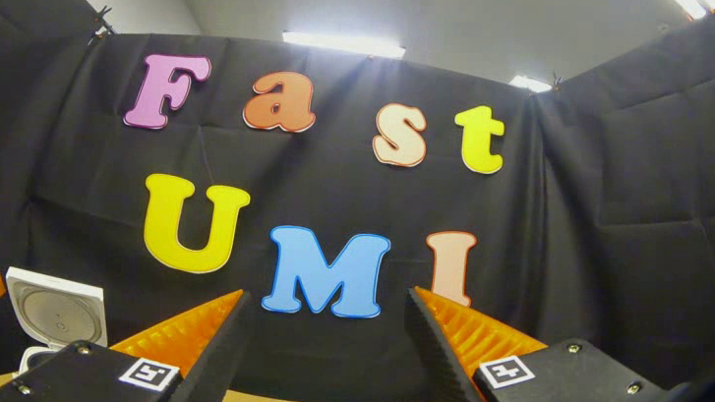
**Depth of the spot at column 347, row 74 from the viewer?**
96.7 centimeters

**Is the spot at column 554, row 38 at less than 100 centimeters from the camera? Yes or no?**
no

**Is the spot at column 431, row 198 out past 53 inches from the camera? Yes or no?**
no

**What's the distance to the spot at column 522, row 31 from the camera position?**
197.0 centimeters

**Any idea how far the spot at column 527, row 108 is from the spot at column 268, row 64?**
97.8 centimeters

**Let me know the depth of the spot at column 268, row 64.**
91.9 centimeters

